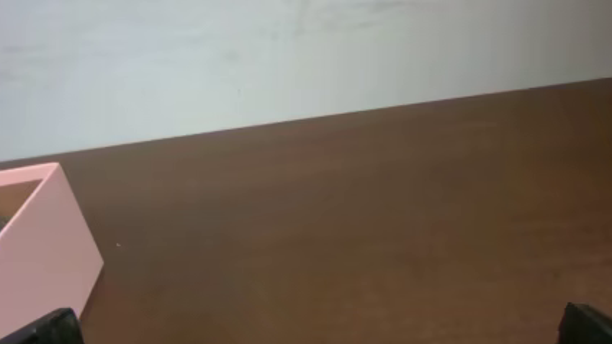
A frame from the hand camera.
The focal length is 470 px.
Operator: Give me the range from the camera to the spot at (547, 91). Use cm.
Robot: 59.6
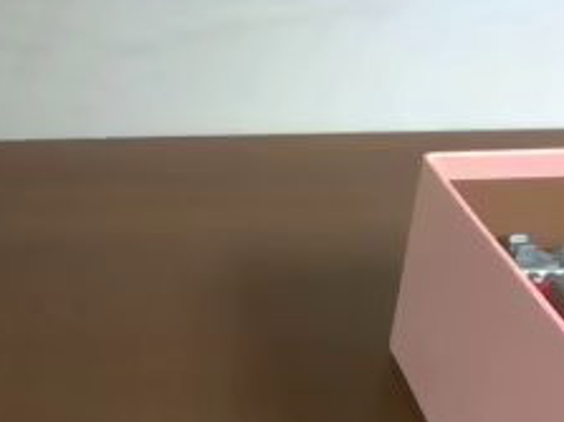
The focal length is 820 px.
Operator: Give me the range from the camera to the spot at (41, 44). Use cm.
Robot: 57.9
